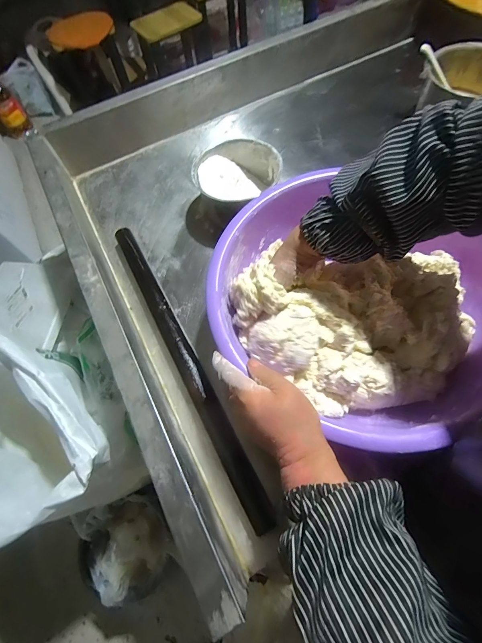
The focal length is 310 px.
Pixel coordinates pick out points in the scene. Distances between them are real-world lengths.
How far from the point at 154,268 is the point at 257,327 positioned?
0.262m

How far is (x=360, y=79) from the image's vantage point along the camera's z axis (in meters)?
0.764

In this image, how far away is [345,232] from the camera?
32.9 cm

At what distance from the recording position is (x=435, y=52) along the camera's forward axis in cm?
61.4

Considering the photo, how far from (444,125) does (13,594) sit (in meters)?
1.425

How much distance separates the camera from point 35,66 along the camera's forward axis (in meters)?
1.728

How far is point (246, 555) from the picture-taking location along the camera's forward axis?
0.370 metres

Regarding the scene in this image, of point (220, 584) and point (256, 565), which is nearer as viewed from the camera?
point (220, 584)

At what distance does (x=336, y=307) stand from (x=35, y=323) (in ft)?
2.220

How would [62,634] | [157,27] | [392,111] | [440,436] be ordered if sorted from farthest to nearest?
1. [157,27]
2. [62,634]
3. [392,111]
4. [440,436]

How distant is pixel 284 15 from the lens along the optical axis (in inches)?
80.36

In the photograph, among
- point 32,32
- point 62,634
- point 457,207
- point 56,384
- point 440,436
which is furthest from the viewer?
point 32,32

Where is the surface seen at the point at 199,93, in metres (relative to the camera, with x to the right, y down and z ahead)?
(-0.086, -0.472, 0.650)

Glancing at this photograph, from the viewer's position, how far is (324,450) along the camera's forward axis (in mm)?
278

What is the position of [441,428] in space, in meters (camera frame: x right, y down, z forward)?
(0.192, 0.102, 0.300)

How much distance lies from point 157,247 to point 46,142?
0.931 feet

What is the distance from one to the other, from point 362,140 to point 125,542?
1066 mm

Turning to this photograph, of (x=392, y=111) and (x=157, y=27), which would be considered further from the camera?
(x=157, y=27)

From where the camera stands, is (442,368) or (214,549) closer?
(214,549)

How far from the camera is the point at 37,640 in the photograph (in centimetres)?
90.5

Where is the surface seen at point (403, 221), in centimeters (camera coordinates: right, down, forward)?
(15.1, -9.3, 29.0)

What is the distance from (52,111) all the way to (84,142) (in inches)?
67.45

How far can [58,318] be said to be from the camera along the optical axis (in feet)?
2.300
